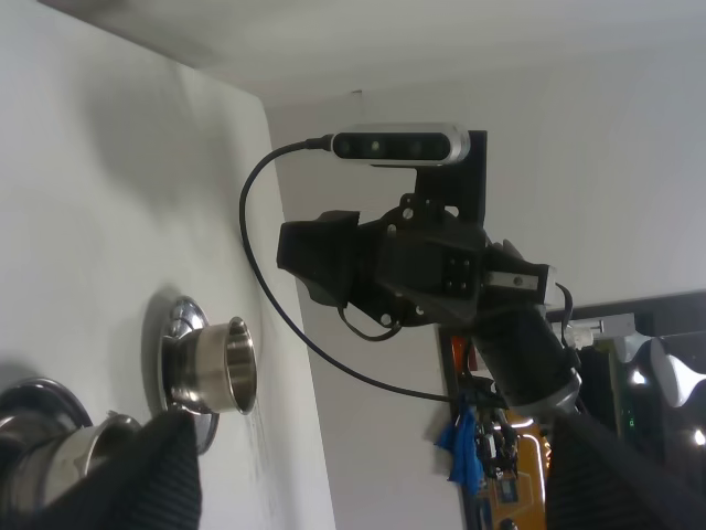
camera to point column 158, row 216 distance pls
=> 15.6 in
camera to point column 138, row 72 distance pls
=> 15.8 in
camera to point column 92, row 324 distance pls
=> 12.0 in
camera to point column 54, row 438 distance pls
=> 9.5 in
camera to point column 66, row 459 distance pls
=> 9.0 in
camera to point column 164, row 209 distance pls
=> 16.1 in
